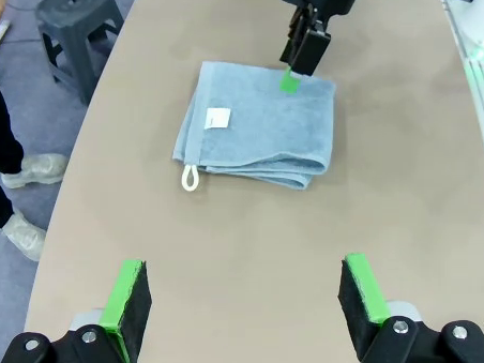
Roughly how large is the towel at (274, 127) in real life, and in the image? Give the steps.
Actual span ≈ 19.6 cm
Edges: (187, 112), (332, 137)
Span in the image = √((332 − 187)² + (137 − 112)²) = 147 px
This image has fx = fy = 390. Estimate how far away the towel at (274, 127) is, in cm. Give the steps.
Depth = focal length × actual span ÷ span in the image = 390 × 19.6 ÷ 147 = 52.0 cm
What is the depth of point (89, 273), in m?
0.416
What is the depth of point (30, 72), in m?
1.684
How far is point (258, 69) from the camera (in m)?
0.546
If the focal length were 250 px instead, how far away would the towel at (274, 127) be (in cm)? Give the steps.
Depth = focal length × actual span ÷ span in the image = 250 × 19.6 ÷ 147 = 33.3 cm
